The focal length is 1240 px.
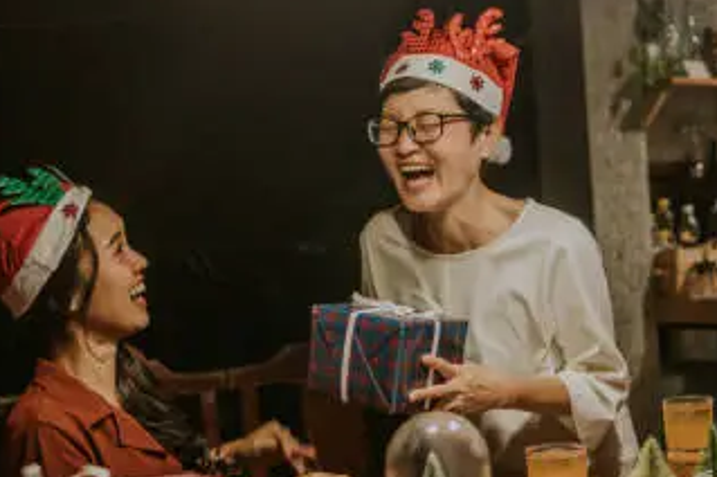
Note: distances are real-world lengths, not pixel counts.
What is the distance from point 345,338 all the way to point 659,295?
2914mm

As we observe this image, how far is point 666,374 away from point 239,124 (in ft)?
7.06

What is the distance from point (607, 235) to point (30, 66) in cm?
223

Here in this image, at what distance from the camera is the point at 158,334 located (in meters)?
3.83

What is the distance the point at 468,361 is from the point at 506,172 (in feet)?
6.81

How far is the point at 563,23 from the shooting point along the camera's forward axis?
15.5 feet

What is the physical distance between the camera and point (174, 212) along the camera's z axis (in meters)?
3.89

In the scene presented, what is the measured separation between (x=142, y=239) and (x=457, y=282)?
140 centimetres

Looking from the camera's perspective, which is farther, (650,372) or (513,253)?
(650,372)

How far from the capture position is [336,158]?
4.18 metres

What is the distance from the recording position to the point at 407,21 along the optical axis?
4.30 m

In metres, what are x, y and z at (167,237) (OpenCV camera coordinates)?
(-0.60, 0.00, 3.88)

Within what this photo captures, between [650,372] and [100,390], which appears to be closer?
[100,390]

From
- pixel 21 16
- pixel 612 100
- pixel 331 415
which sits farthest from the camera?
pixel 612 100

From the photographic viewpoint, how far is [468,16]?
446 centimetres

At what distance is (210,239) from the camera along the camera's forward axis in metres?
3.93

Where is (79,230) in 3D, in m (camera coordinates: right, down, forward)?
(-0.48, -0.01, 2.15)

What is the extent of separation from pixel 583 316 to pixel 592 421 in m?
0.30

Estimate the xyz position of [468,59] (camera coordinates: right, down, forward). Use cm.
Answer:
(24, -40, 274)

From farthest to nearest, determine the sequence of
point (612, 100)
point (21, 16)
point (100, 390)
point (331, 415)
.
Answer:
point (612, 100)
point (21, 16)
point (331, 415)
point (100, 390)

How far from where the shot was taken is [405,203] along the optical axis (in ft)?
9.02

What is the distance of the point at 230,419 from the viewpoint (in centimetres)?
400
